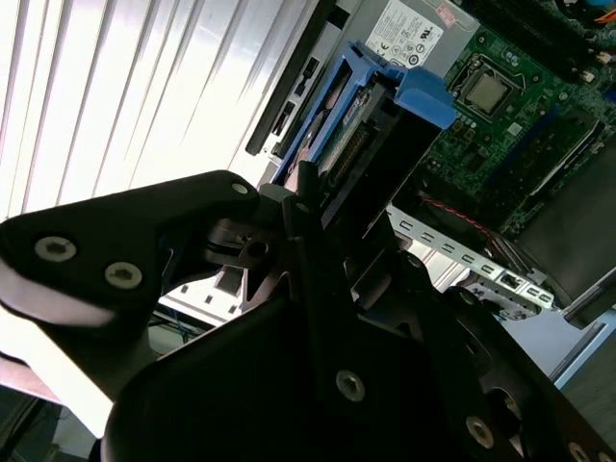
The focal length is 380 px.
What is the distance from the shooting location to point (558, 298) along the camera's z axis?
0.376 m

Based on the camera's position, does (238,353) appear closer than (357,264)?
Yes

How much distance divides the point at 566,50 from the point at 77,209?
18.30 inches

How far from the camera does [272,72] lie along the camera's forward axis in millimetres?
418

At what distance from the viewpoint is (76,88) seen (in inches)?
17.04

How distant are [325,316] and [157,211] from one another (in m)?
0.045

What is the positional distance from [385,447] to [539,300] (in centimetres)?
35.1

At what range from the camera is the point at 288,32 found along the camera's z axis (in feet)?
1.304

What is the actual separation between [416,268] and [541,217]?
0.429m

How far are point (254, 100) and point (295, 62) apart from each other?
0.617 feet

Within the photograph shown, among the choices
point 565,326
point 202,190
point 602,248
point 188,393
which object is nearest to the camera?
point 188,393

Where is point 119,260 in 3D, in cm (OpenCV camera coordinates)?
(-3.6, 0.6, 7.2)

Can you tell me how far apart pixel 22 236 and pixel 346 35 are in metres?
0.242

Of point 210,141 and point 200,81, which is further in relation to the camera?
point 210,141

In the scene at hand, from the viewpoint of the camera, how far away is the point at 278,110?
0.274 metres

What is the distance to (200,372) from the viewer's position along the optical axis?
0.210 feet

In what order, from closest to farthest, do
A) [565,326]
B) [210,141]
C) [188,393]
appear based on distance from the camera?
[188,393], [210,141], [565,326]

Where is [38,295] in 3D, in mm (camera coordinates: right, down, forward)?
(-46, 11, 64)

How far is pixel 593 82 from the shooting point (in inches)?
15.60

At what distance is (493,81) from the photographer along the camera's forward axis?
0.396 meters

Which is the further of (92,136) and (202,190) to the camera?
(92,136)

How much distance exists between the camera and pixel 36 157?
1.567ft

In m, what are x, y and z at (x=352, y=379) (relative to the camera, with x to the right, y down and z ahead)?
(0.008, 0.027, 0.069)
